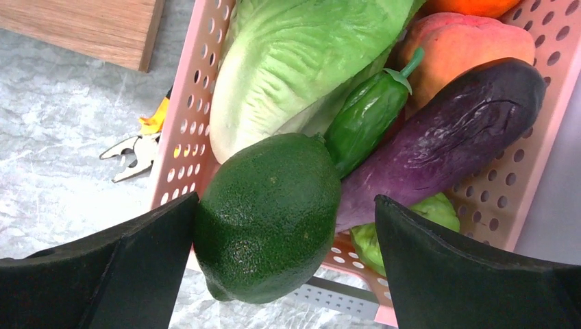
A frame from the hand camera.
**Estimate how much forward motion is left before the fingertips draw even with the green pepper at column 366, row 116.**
0.041 meters

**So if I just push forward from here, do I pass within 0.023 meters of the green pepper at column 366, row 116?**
no

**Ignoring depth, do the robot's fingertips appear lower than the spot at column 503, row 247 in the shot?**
no

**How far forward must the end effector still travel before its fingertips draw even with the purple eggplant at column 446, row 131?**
0.026 meters

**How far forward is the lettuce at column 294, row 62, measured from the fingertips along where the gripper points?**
0.049 meters

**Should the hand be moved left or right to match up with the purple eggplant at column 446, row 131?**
right

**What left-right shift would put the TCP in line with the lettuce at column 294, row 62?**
right: 0.005 meters

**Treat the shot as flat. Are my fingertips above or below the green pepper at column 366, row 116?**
below

